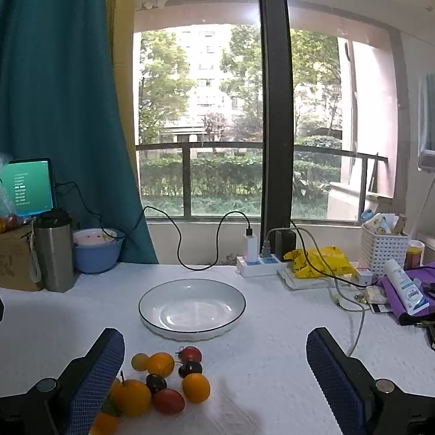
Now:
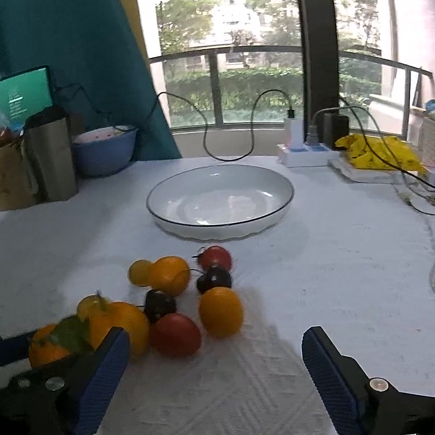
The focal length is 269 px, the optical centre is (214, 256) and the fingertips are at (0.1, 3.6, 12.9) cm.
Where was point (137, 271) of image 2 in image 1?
[138, 361]
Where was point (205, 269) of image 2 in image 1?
[184, 361]
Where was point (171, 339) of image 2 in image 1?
[165, 404]
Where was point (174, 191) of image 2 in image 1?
[157, 300]
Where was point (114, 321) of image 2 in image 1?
[130, 390]
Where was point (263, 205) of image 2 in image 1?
[223, 316]
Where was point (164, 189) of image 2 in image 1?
[149, 298]
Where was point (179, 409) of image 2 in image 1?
out of view
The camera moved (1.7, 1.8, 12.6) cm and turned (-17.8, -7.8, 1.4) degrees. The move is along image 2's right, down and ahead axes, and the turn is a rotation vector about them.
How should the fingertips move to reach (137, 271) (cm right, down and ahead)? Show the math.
Match in image 1: (138, 361)
Lens distortion: too large to triangulate
Estimated depth: about 22.9 cm
Right of the camera: about -6.7 cm
Down from the camera: about 1.4 cm
From the fingertips = (right, down, depth) - fingertips = (-6.7, 1.4, 22.9) - (0.1, 3.6, 12.9) = (-6.8, -2.2, 10.0) cm
Between the fingers? no
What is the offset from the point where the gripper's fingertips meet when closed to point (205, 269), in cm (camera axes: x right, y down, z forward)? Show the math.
Match in image 1: (184, 361)
Lens distortion: too large to triangulate
Estimated depth: about 22.8 cm
Right of the camera = (x - centre x) * depth / focal length = (205 - 214) * 22.8 / 269 = -0.8 cm
Down from the camera = (y - centre y) * depth / focal length = (269 - 256) * 22.8 / 269 = 1.1 cm
From the fingertips = (right, down, depth) - fingertips = (-0.8, 1.1, 22.8) - (0.1, 3.6, 12.9) = (-0.9, -2.5, 9.9) cm
Between the fingers? no
